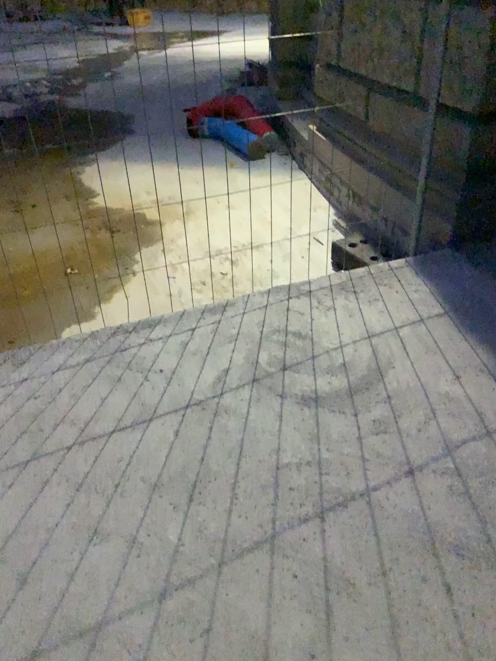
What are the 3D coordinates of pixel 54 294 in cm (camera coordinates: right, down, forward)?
(-109, -16, 310)

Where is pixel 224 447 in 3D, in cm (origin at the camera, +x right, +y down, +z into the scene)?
(-7, 41, 181)

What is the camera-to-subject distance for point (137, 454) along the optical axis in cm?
181

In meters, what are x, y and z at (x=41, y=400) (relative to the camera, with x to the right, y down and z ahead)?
(-0.77, 0.29, 2.06)

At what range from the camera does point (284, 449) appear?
1790mm

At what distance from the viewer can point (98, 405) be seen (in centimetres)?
202

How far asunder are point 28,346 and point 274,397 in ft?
4.46

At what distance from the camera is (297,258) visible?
11.6 feet

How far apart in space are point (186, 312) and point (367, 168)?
180 cm

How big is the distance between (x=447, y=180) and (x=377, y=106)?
0.82m

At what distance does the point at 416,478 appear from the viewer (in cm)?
166

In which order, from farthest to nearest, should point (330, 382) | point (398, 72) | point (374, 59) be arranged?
point (374, 59) > point (398, 72) > point (330, 382)

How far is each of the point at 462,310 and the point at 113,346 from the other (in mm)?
1513

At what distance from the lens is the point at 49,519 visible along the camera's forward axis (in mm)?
1622

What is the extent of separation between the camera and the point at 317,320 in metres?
2.39

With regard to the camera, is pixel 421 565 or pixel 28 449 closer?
pixel 421 565

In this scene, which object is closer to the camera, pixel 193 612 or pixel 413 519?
pixel 193 612

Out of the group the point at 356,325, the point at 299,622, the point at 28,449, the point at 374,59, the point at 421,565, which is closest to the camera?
the point at 299,622

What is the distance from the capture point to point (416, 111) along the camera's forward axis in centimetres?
294

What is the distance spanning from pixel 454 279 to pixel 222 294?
1.23 meters

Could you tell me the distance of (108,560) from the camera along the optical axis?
1497mm

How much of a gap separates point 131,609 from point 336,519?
1.95 feet

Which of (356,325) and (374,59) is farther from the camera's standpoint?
(374,59)
